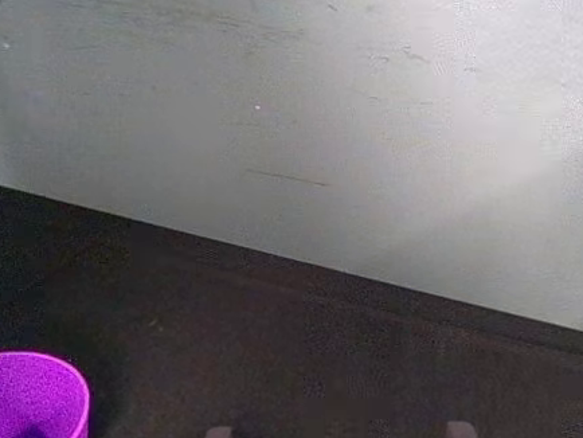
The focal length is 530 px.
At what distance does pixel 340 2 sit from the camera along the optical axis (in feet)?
2.096

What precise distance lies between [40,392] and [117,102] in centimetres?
66.6

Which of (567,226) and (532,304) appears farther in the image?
(532,304)

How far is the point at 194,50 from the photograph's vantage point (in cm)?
72.2

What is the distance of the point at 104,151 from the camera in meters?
0.838

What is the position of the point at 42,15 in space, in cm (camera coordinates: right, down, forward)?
(-35.7, -29.1, 77.6)

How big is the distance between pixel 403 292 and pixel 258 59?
1.358 feet

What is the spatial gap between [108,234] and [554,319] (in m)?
0.594

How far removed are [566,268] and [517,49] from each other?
0.943ft

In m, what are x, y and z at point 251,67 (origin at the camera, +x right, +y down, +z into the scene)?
(-0.052, -0.198, 0.707)

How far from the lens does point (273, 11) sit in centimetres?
66.8

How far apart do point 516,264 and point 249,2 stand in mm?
485

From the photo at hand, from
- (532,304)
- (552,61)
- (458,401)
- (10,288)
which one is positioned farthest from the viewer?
(532,304)

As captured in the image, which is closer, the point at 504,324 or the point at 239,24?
the point at 504,324

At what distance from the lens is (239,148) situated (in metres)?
0.760

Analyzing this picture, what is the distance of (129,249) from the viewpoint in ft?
1.408

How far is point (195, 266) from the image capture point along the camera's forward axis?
41.3 centimetres

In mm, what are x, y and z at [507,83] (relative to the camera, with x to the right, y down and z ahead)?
(250, -156, 614)

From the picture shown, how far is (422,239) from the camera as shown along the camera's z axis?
728 mm

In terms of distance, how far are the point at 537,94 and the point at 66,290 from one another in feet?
1.762

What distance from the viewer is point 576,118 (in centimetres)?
60.4

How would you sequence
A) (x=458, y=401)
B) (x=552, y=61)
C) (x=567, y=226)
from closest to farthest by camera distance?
(x=458, y=401) → (x=552, y=61) → (x=567, y=226)

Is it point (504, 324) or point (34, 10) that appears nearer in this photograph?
point (504, 324)
